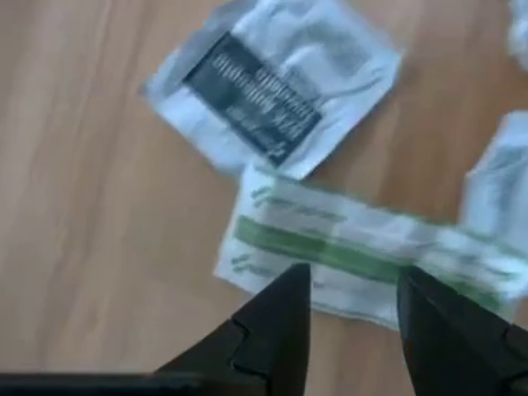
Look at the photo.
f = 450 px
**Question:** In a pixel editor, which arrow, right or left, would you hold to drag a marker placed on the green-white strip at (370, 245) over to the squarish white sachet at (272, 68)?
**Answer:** left

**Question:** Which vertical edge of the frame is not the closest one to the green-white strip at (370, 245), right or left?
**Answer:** left

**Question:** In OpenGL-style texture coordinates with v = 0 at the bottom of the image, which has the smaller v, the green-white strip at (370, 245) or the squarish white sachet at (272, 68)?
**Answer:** the green-white strip

